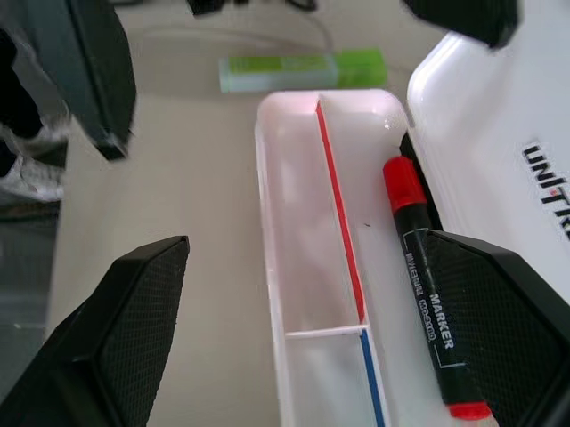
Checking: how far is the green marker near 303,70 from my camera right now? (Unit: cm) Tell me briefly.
It's about 23.2 cm away.
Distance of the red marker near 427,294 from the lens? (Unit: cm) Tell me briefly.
15.7 cm, roughly.
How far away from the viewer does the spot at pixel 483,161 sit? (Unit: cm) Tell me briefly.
Close to 15.9 cm.
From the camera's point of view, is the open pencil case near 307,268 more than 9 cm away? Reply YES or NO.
YES
